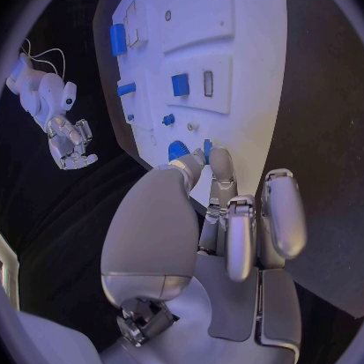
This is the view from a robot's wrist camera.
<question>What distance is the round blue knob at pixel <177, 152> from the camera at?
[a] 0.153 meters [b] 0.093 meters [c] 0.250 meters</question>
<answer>[c]</answer>
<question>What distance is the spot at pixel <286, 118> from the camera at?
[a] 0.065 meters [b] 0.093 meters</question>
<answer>[b]</answer>
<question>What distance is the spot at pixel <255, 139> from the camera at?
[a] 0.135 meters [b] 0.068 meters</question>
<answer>[a]</answer>
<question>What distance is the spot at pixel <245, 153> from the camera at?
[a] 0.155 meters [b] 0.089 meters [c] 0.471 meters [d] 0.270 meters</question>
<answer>[a]</answer>
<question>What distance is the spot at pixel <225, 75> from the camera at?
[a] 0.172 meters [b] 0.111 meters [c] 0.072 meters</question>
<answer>[b]</answer>
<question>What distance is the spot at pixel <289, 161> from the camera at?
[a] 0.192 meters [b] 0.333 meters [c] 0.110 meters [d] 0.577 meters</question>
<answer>[c]</answer>
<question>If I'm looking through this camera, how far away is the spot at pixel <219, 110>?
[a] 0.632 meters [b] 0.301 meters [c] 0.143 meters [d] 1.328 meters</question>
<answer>[c]</answer>
